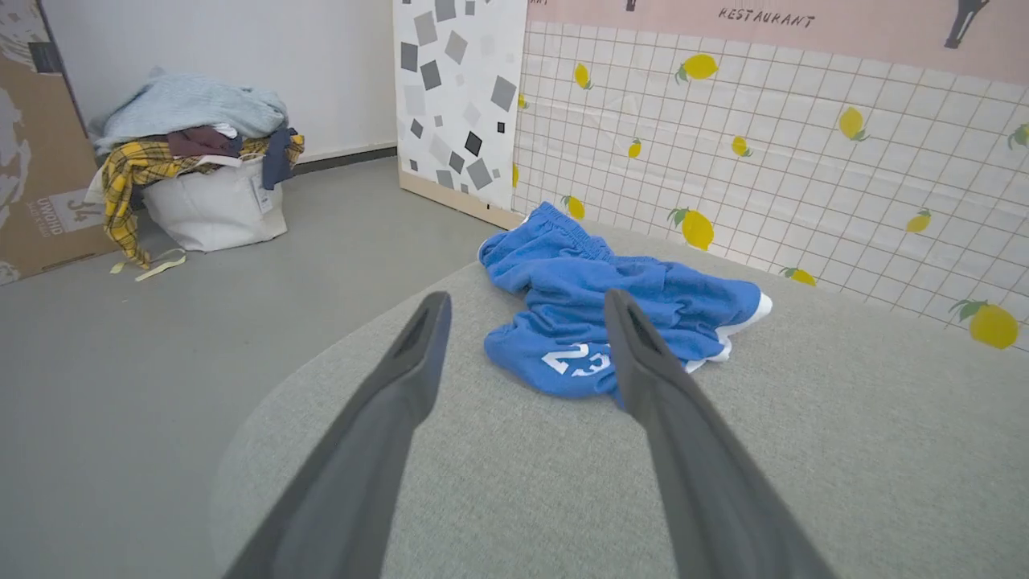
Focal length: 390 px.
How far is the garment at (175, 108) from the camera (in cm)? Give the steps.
Actual span ≈ 46.3 cm
Endpoints: (98, 116), (279, 99)
Apparent span = sqrt((279 - 98)^2 + (116 - 99)^2) = 182 px
Distance from the camera = focal length * actual span / apparent span = 390 * 46.3 / 182 = 99.2 cm
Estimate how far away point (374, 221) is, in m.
1.375
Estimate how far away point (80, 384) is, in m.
0.718
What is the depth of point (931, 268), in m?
0.737
